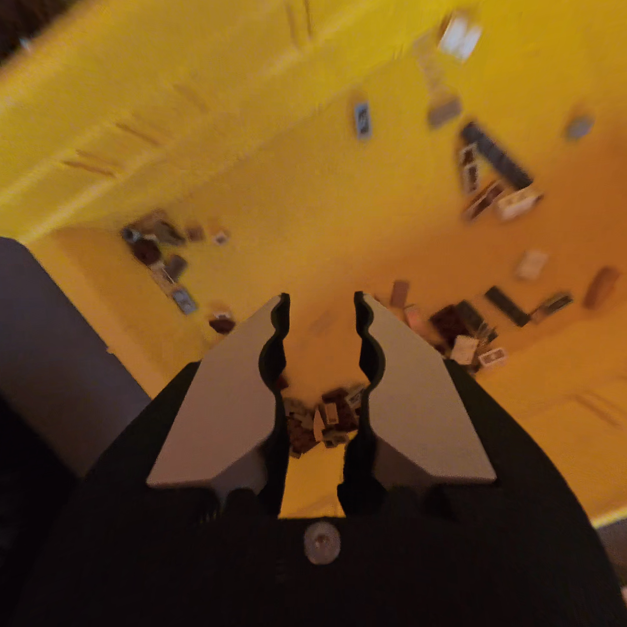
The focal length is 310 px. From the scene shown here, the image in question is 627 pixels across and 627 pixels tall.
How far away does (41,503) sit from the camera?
0.23m

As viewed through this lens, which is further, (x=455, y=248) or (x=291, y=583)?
(x=455, y=248)

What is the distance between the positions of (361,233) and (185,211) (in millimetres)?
103

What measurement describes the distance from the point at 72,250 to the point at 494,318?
0.23 metres

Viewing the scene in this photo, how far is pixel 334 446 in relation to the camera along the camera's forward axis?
0.21 m

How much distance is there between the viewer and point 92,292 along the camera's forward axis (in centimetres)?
15.2

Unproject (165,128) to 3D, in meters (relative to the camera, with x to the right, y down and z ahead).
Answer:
(-0.055, -0.070, 0.125)

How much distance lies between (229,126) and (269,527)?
0.508 ft

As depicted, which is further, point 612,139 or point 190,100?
point 612,139

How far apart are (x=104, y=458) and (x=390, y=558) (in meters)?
0.06

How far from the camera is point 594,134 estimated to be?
16.4 cm

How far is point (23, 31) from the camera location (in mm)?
138

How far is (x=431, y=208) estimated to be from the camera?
179mm

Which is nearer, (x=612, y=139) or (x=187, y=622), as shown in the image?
(x=187, y=622)

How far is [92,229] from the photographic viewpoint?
166 mm

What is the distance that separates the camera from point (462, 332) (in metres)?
0.19

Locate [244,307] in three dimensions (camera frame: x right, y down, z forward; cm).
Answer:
(-4.3, -0.3, 20.0)
